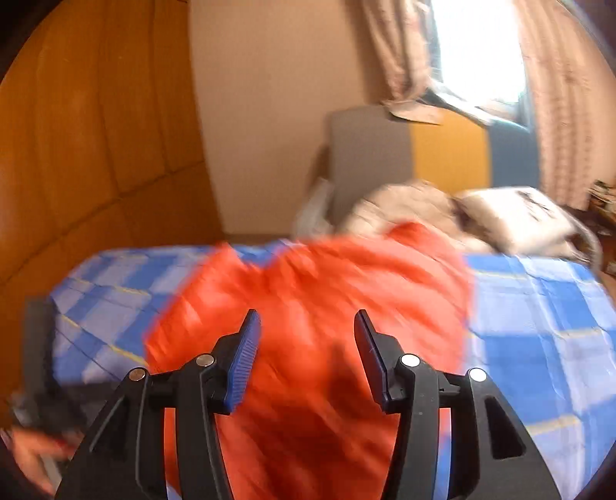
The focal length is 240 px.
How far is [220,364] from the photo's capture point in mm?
81

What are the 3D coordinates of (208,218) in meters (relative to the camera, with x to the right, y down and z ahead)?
(-0.723, -0.286, 1.617)

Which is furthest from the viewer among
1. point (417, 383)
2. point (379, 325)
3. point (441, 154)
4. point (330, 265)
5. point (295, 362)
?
point (441, 154)

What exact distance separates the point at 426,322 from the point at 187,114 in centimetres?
173.0

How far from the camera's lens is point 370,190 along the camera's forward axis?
1.03 metres

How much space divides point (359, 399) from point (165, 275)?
0.55 meters

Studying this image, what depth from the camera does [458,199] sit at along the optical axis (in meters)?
0.74

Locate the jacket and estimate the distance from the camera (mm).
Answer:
(327,308), 181 mm

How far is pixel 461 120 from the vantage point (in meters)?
0.79

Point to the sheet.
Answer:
(539, 315)

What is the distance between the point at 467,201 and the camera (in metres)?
0.70

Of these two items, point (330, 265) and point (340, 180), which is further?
point (340, 180)

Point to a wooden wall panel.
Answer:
(96,154)

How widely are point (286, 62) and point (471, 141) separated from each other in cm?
111.4

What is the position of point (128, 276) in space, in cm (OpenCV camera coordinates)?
(-50.4, 5.4, 53.4)

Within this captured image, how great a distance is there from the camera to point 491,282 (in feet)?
1.12

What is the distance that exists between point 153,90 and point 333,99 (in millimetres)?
1086

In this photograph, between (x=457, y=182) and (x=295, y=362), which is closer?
(x=295, y=362)

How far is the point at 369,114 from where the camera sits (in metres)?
0.93

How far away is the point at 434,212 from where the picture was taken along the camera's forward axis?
2.670ft
